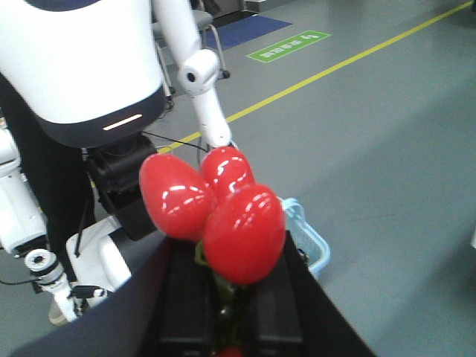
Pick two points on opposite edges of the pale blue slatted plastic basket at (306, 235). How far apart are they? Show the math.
Physical size ≈ 24.0 cm
Edge pixels: (286, 198), (324, 267)
Apparent size = √((324 - 286)² + (267 - 198)²) = 79 px
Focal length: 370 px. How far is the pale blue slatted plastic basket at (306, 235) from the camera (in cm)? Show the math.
Depth = focal length · physical size / apparent size = 370 · 24.0 / 79 = 112.4 cm
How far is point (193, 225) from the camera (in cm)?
10.0
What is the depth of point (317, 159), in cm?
190.8
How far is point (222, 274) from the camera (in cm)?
9.2
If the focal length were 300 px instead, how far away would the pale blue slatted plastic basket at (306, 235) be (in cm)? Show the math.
Depth = focal length · physical size / apparent size = 300 · 24.0 / 79 = 91.1 cm
